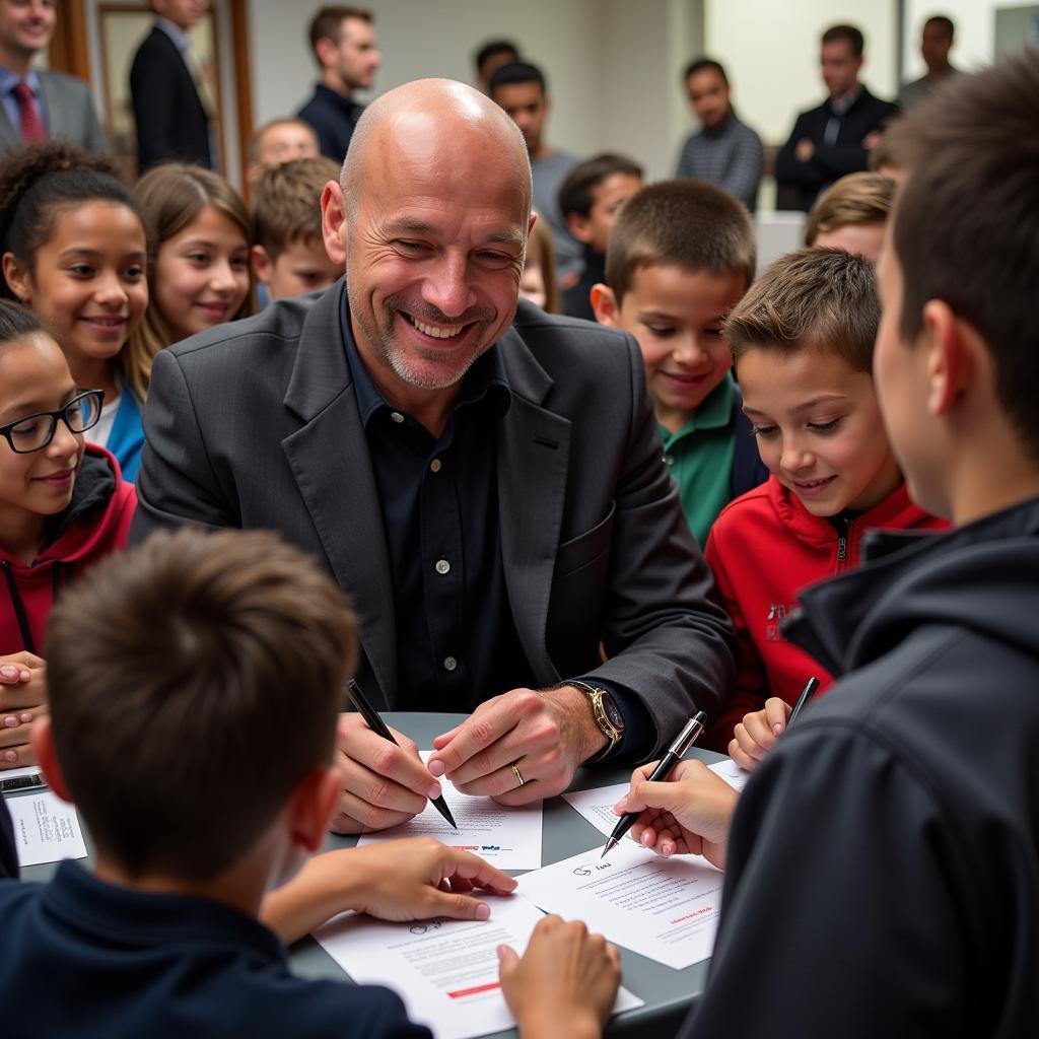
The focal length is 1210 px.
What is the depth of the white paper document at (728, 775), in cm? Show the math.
Opposite edges: (708, 764), (740, 791)
Actual size ≈ 5.6 cm
Size in the image = √((740 - 708)² + (791 - 764)²) = 42 px
Distance from the camera = focal length · actual size / size in the image = 1210 · 5.6 / 42 = 161.3 cm
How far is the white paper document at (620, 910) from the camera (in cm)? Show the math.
Opposite edges: (519, 876), (709, 956)
Actual size ≈ 21.9 cm
Size in the image = √((709 - 519)² + (956 - 876)²) = 206 px
Distance from the camera = focal length · actual size / size in the image = 1210 · 21.9 / 206 = 128.6 cm
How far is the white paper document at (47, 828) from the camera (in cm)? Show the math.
Opposite edges: (40, 792), (54, 863)
Actual size ≈ 8.6 cm
Size in the image = √((54 - 40)² + (863 - 792)²) = 72 px
Distance from the camera = focal length · actual size / size in the image = 1210 · 8.6 / 72 = 144.5 cm
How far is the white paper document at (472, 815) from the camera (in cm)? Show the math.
Opposite edges: (365, 835), (540, 867)
Actual size ≈ 21.2 cm
Size in the image = √((540 - 365)² + (867 - 835)²) = 178 px
Distance from the camera = focal length · actual size / size in the image = 1210 · 21.2 / 178 = 144.1 cm
